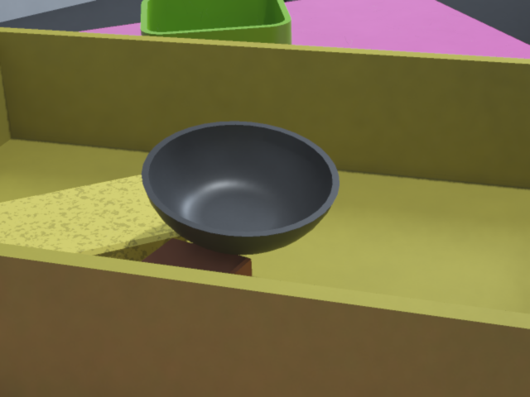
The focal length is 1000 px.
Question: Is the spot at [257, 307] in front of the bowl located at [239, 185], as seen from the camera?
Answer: yes

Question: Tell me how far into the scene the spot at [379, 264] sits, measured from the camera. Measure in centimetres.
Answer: approx. 48.7 cm

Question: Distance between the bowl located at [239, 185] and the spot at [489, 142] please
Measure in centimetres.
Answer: approx. 16.7 cm

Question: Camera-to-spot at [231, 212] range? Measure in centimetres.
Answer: approx. 44.1 cm

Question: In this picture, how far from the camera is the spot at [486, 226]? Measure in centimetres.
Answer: approx. 51.8 cm

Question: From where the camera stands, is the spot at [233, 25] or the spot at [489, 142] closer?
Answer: the spot at [489, 142]

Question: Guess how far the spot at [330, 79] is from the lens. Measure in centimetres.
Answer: approx. 56.5 cm

